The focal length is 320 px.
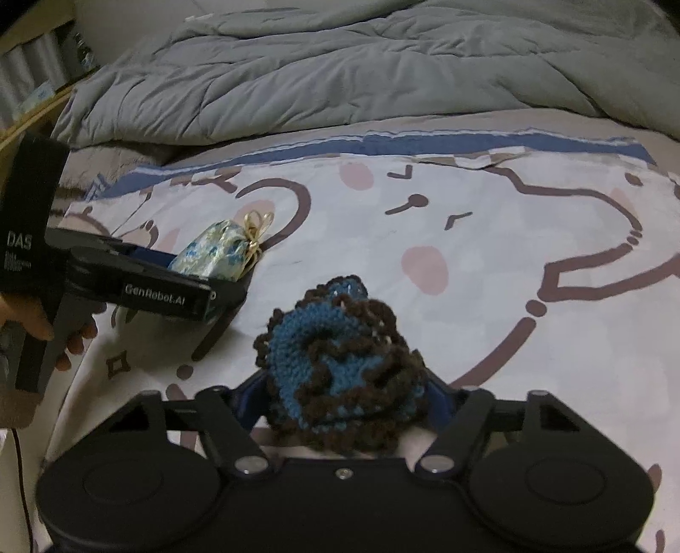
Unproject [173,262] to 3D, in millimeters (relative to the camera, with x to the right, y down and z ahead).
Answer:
(-140, -26, 228)

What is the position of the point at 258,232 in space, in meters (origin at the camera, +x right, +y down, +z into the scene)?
(-0.070, -0.049, 0.239)

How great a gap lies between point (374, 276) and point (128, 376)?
0.195 m

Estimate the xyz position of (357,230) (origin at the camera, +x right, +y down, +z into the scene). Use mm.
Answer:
(8, -49, 237)

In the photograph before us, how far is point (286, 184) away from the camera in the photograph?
29.1 cm

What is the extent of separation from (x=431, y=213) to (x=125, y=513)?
9.66 inches

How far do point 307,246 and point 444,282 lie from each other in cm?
10.5

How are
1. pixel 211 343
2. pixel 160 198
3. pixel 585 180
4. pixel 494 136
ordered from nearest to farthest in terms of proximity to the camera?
pixel 211 343 < pixel 585 180 < pixel 494 136 < pixel 160 198

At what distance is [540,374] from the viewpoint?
0.141m

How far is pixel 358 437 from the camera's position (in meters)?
0.109

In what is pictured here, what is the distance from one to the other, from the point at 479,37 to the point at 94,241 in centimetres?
56.8

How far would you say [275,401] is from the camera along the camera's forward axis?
11.8 centimetres

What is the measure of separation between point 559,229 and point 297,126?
415 millimetres

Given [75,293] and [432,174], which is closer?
[75,293]

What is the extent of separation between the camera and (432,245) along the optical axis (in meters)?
0.212

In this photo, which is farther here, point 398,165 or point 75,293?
point 398,165

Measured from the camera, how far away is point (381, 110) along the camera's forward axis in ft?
1.367

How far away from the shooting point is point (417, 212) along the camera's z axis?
0.238 metres

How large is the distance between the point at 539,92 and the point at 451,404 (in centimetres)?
50.7

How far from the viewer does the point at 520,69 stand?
340 mm

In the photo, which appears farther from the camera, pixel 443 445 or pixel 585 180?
pixel 585 180

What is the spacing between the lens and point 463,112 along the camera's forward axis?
39.2 centimetres

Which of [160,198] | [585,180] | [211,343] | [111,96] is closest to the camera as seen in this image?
[211,343]
